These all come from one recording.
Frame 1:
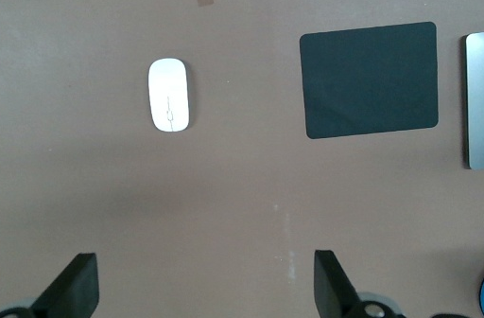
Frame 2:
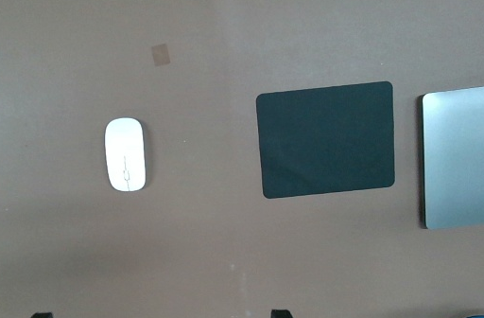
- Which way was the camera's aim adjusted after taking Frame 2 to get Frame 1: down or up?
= down
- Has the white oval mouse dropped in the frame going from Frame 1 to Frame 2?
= yes
